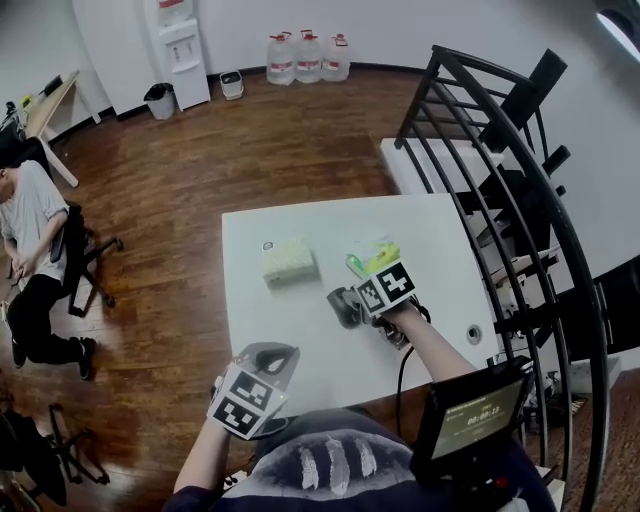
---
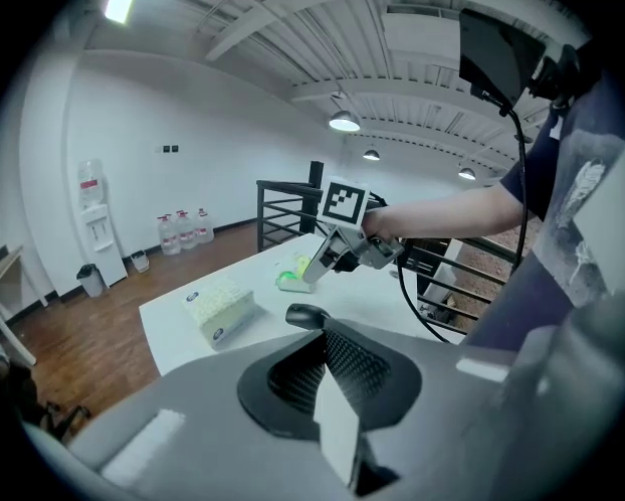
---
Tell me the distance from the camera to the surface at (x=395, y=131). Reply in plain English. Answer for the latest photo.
The camera depth at the surface at (x=395, y=131) is 3.19m.

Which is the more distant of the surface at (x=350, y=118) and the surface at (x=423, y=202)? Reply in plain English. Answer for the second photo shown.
When the surface at (x=350, y=118) and the surface at (x=423, y=202) are compared by camera distance, the farther is the surface at (x=350, y=118).

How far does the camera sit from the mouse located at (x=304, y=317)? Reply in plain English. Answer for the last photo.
The mouse located at (x=304, y=317) sits 0.34m from the camera.

